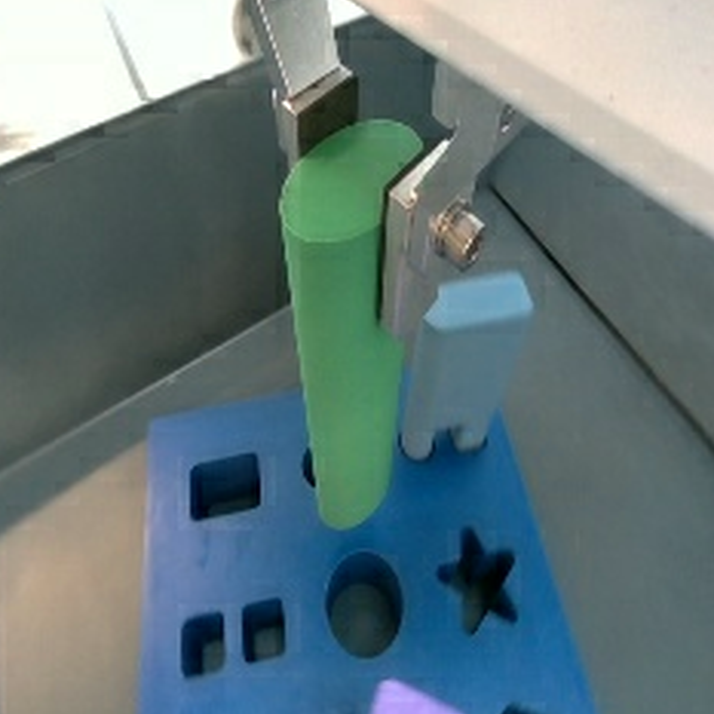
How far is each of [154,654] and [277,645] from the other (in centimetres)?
7.1

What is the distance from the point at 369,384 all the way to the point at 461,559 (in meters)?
0.17

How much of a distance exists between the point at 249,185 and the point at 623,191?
310mm

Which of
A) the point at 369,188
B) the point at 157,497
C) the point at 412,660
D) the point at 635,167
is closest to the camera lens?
the point at 635,167

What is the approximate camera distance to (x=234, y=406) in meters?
0.32

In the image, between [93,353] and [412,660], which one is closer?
[412,660]

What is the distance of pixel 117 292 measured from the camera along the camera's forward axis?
0.34 meters

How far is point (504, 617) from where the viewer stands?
27.7 cm

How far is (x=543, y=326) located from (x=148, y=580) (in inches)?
13.24

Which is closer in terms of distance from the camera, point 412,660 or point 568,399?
point 412,660

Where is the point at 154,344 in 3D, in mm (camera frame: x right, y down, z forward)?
(-158, -7, 367)

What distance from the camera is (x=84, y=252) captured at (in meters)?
0.31

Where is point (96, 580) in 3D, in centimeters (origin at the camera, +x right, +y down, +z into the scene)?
(-17.5, 11.3, 31.2)

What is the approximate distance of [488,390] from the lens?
0.27 metres

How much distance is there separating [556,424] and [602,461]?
0.122ft

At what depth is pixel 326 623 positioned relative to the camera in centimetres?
26.0

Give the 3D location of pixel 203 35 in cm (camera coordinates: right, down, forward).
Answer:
(-12.3, -19.3, 37.6)

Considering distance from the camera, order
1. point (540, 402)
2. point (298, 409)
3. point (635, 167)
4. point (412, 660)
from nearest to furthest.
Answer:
point (635, 167) → point (412, 660) → point (298, 409) → point (540, 402)

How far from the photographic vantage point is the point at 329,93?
135mm

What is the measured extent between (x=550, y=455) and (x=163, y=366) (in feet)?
1.00

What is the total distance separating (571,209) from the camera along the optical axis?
1.426 feet

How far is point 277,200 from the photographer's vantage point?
0.37m

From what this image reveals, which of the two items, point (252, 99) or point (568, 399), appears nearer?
point (252, 99)
